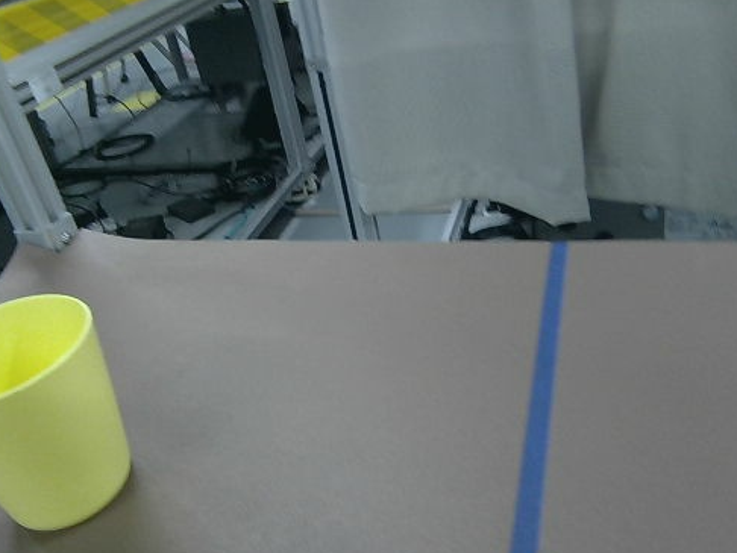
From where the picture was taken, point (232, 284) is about 482 mm away.
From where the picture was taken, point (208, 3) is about 1869 mm away.
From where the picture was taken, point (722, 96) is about 797 mm away.
